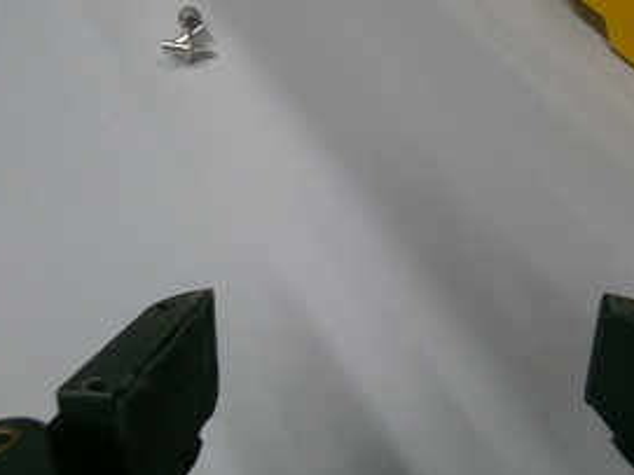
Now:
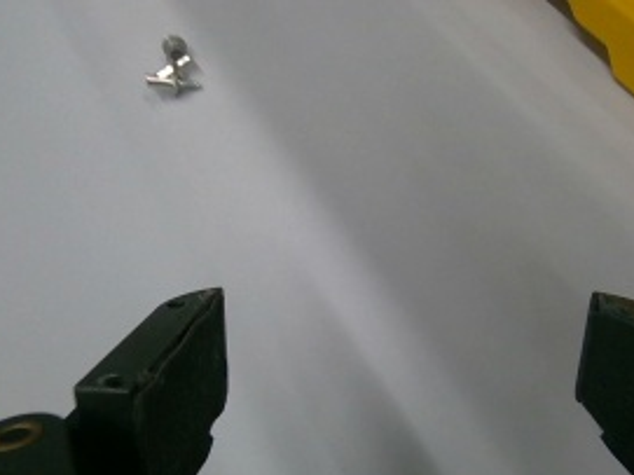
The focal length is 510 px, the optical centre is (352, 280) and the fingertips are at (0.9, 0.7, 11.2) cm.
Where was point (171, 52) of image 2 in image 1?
[187, 21]
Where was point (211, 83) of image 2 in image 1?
[225, 53]
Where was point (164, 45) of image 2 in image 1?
[180, 15]
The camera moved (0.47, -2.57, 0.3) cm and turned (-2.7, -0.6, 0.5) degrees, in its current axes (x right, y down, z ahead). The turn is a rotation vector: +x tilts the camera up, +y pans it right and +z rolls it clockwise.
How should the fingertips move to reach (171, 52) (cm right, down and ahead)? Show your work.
In image 1: (187, 21)
Lens distortion: small
Without the rotation = (187, 21) rotated by (2.7, 0.6, -0.5) degrees = (186, -8)
Disparity in y = -8 - 52 = -60 px
Pixels from centre = -8 - 280 = -288 px
Depth = (focal length × move down - pixels from centre × move ahead) / disparity = (510 × (-2.57) - (-288) × 0.3) / (-60) = (-1310.7 - (-86.4)) / (-60) = -1224.3 / (-60) = 20.4 cm
Right of the camera ≈ -7.3 cm
Down from the camera ≈ -9.2 cm
Offset = (right, down, depth) - fingertips = (-7.3, -9.2, 20.4) - (0.9, 0.7, 11.2) = (-8.2, -9.9, 9.2) cm
Would closing now pinch that exact spot? no
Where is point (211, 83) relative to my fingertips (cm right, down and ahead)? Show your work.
In image 1: (225, 53)
Lens distortion: small
Without the rotation = (225, 53) rotated by (2.7, 0.6, -0.5) degrees = (226, 25)
Disparity in y = 25 - 83 = -58 px
Pixels from centre = 25 - 280 = -255 px
Depth = (focal length × move down - pixels from centre × move ahead) / disparity = (510 × (-2.57) - (-255) × 0.3) / (-58) = (-1310.7 - (-76.5)) / (-58) = -1234.2 / (-58) = 21.3 cm
Right of the camera = (x - centre x) × depth / focal length = (211 - 352) × 21.3 / 510 = -5.9 cm
Down from the camera = (y - centre y) × depth / focal length = (83 - 280) × 21.3 / 510 = -8.2 cm
Offset = (right, down, depth) - fingertips = (-5.9, -8.2, 21.3) - (0.9, 0.7, 11.2) = (-6.8, -8.9, 10.1) cm
Would closing now pinch that exact spot? no
